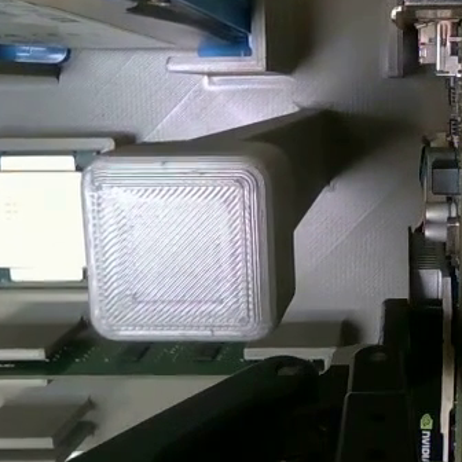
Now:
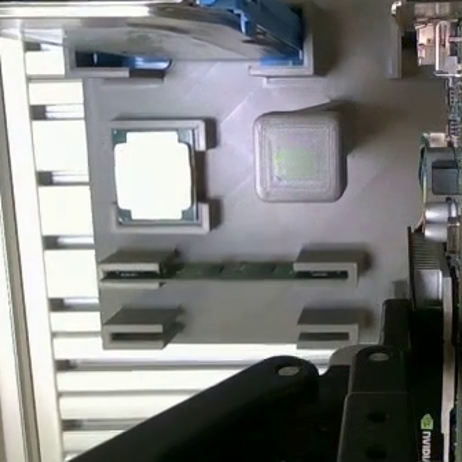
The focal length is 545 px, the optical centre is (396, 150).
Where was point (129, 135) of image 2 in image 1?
[4, 160]
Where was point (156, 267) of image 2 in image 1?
[41, 354]
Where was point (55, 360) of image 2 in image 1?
out of view
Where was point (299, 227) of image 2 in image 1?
hidden
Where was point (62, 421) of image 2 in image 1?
out of view
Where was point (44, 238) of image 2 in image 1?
out of view
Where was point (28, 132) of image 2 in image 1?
out of view
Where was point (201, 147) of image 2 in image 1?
hidden
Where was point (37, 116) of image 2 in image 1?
out of view
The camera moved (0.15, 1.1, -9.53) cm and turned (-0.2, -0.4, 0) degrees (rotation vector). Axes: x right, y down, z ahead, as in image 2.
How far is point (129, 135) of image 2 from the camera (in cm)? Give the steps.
In image 1: (4, 160)
Lens distortion: too large to triangulate
Estimated depth: about 29.8 cm
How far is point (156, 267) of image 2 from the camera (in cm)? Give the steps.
In image 1: (41, 354)
Lens distortion: too large to triangulate
Estimated depth: about 29.5 cm
